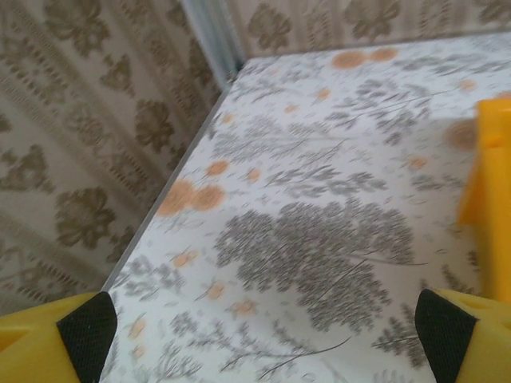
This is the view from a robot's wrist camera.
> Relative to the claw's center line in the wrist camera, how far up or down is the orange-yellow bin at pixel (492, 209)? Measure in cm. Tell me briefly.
A correction of 0.4 cm up.
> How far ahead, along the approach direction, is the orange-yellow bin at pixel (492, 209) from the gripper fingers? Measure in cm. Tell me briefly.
5.3 cm or so.
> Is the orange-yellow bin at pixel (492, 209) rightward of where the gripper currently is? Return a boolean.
True
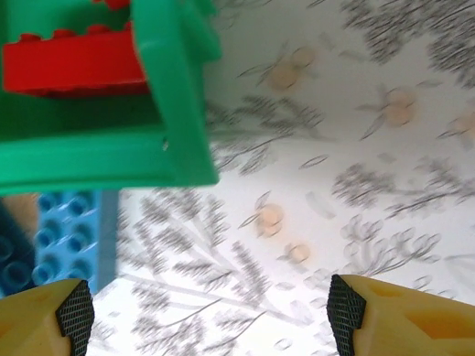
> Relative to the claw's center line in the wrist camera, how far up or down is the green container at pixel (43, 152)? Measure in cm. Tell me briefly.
A correction of 1.8 cm up.
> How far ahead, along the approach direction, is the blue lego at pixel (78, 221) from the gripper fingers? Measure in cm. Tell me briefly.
6.2 cm or so.
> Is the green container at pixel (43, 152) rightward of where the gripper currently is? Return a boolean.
False
